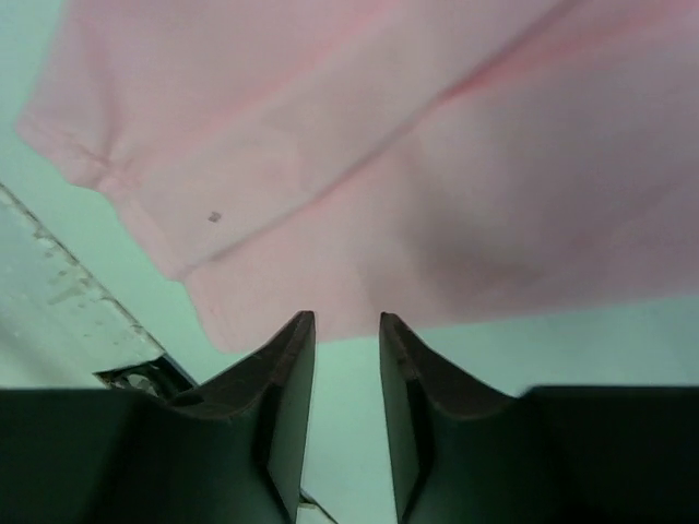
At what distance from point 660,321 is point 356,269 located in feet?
0.406

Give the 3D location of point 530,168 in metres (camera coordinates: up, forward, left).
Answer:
(0.031, 0.146, -0.063)

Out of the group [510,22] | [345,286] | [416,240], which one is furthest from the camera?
[345,286]

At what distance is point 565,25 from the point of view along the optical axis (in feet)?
0.390

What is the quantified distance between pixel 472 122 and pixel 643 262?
81mm

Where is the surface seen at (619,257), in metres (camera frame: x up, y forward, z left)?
(0.001, 0.155, -0.100)

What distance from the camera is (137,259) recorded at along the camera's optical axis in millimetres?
257

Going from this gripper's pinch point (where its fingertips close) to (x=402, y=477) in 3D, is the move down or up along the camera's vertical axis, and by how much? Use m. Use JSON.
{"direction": "down", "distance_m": 0.021}

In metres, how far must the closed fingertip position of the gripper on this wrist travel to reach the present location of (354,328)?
0.078

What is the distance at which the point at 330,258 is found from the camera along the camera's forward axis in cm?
20.0

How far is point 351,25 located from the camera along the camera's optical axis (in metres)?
0.136

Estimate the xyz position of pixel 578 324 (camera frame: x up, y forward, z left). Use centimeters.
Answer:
(-2.7, 17.9, -9.7)

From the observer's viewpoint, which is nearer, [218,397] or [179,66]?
[218,397]

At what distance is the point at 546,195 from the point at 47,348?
426 millimetres

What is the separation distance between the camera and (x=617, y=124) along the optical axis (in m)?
0.129

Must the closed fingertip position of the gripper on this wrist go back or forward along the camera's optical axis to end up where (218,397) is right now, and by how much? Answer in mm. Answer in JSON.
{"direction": "back", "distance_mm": 75}

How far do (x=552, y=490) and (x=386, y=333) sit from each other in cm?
9.0

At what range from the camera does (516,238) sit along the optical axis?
0.165 m

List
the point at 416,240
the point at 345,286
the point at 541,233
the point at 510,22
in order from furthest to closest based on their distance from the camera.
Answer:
the point at 345,286
the point at 416,240
the point at 541,233
the point at 510,22

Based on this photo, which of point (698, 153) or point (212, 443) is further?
point (698, 153)

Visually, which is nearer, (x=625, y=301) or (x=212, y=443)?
(x=212, y=443)

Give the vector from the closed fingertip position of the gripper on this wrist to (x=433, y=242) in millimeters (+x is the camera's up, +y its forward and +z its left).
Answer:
(28, 29, -36)

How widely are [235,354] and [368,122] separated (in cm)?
18.2

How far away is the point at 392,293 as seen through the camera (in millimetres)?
202

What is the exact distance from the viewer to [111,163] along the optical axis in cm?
21.0

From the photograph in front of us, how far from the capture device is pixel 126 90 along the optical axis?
18.1cm

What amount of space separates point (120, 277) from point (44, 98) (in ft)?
0.379
